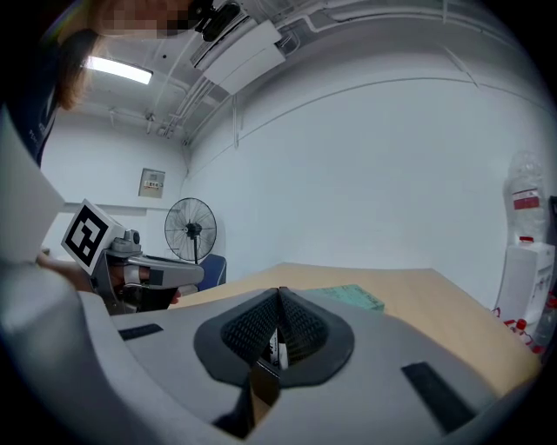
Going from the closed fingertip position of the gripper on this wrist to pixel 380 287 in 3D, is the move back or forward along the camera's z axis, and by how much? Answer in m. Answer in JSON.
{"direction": "forward", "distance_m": 0.318}

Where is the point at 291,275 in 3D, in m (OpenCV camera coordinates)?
(0.065, 0.295, 0.691)

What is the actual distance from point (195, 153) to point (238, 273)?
237.4 cm

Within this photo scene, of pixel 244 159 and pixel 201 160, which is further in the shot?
pixel 201 160

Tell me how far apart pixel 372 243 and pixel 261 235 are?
2.749 ft

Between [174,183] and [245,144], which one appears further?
[174,183]

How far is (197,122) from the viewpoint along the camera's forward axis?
1880 mm

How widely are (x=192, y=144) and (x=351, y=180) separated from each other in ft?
10.074

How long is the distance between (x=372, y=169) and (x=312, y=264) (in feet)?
2.366

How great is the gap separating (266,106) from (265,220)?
49.99 inches

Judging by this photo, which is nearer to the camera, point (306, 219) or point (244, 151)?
point (306, 219)

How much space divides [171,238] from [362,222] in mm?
1854

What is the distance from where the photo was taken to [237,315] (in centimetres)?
6.4

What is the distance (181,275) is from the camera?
5.45 inches

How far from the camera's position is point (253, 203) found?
1.199m

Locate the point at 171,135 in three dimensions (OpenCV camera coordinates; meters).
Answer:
(-2.190, -1.754, 1.914)

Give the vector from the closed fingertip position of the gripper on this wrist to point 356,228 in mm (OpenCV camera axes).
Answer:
(466, -14, 610)

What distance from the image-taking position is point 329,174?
0.816 metres

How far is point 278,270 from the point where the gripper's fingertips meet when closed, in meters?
0.714

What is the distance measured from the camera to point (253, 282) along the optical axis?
593 millimetres

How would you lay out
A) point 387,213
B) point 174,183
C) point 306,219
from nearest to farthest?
1. point 387,213
2. point 306,219
3. point 174,183

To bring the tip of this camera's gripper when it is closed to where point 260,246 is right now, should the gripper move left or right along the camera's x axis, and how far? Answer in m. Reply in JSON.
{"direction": "left", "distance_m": 0.157}

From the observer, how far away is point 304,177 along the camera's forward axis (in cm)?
91.9

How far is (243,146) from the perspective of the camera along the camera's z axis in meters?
1.327

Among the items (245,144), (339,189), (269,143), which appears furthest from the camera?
(245,144)

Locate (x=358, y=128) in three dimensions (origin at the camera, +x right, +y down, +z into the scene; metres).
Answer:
(0.528, -0.628, 0.692)

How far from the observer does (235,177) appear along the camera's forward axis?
1378 mm
